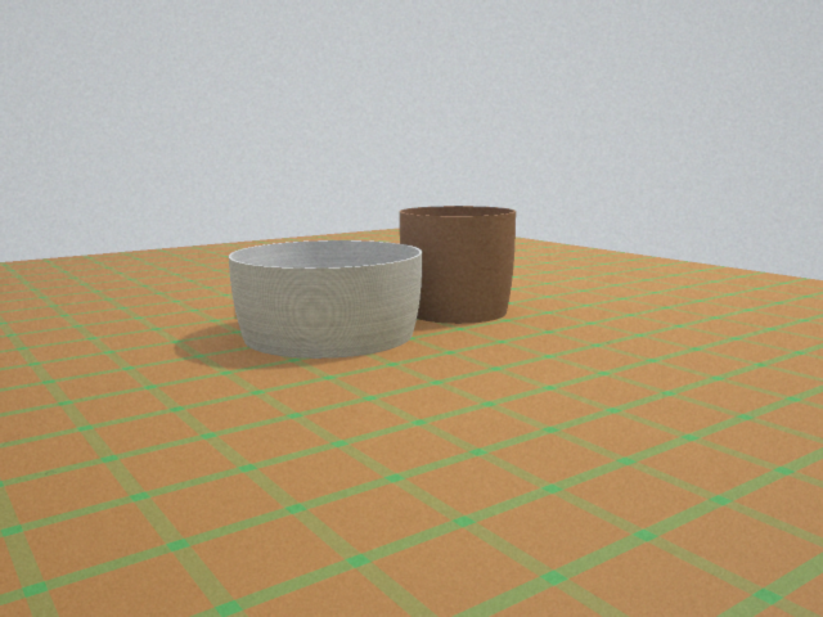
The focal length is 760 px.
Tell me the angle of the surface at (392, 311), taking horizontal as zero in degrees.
83
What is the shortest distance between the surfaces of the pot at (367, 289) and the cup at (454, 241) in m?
0.008
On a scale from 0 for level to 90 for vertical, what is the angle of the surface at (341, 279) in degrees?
89
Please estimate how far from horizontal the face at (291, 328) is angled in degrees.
81
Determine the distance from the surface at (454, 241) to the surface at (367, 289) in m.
0.109
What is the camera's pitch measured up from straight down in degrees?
77
